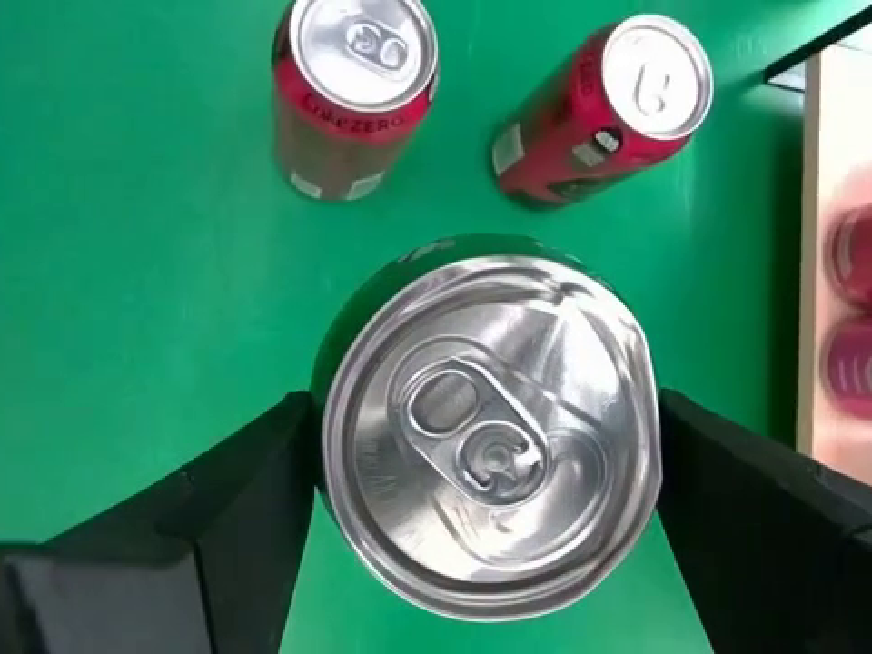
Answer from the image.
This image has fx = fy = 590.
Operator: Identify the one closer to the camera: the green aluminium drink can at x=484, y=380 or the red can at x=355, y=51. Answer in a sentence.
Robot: The green aluminium drink can is nearer.
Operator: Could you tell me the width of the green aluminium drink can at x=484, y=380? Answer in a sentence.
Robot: I'd put it at 5.1 centimeters.
